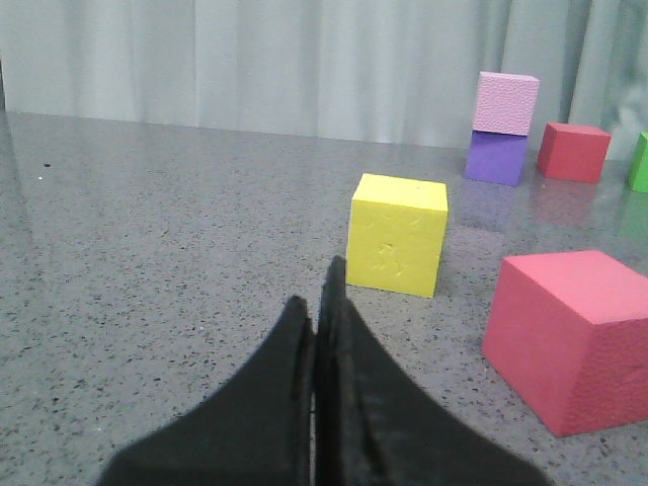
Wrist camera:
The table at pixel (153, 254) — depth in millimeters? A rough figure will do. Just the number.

356

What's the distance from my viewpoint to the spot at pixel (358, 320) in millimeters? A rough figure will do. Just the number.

106

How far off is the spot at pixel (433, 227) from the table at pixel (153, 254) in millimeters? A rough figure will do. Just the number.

197

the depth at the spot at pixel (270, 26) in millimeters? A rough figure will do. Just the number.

707

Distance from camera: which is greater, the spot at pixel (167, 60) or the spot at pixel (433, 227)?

spot at pixel (167, 60)

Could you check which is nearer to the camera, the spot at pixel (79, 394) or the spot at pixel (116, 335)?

spot at pixel (79, 394)

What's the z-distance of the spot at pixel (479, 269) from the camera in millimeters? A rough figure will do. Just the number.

370

